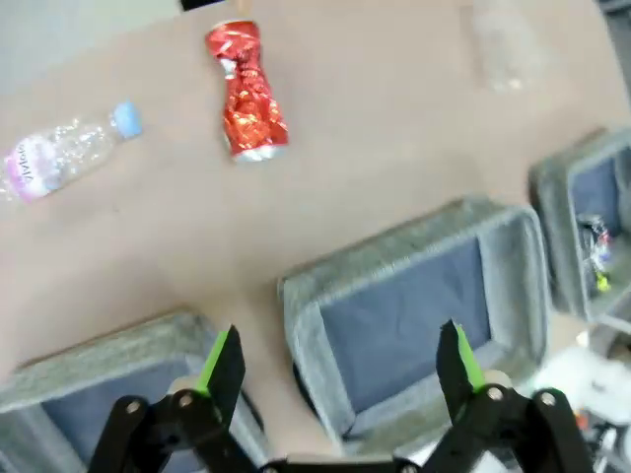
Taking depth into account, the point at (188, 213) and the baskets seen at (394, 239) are 8 inches apart.
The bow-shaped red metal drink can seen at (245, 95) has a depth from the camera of 11 inches.
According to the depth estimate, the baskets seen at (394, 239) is 14 inches from the camera.
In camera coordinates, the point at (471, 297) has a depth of 16 inches.
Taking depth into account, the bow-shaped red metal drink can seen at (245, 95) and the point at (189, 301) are 8 inches apart.
